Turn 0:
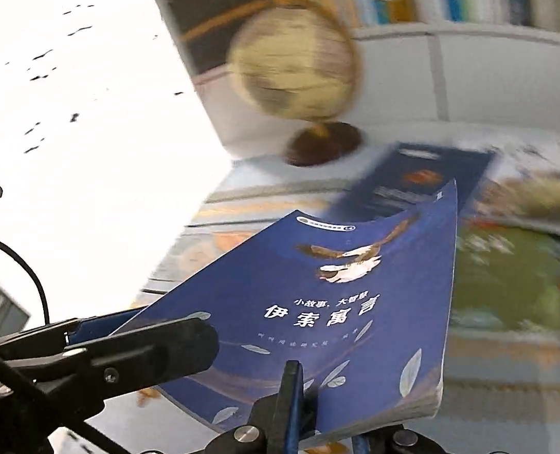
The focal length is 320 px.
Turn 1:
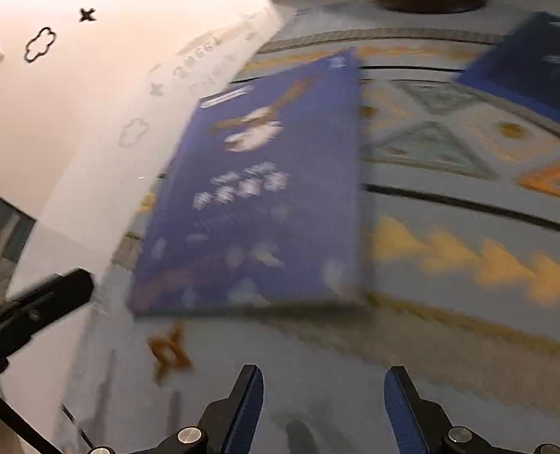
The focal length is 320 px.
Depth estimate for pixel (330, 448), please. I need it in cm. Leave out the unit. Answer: 10.9
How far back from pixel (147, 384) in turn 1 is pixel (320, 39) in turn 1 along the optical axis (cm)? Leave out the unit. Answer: 13.7
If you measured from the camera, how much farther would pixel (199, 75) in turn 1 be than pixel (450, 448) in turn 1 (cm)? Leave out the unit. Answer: 34.4
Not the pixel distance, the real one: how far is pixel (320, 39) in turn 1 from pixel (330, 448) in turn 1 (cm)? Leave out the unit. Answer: 36.4
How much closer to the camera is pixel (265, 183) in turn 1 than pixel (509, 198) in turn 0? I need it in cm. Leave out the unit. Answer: 6.8
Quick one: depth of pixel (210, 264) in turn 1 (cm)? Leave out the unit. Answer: 18.7
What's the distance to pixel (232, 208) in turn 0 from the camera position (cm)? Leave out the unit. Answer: 48.8
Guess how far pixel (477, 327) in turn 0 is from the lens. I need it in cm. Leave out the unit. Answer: 20.1
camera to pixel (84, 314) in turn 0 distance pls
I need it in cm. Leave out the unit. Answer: 44.5
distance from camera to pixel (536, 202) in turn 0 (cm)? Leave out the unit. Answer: 24.7
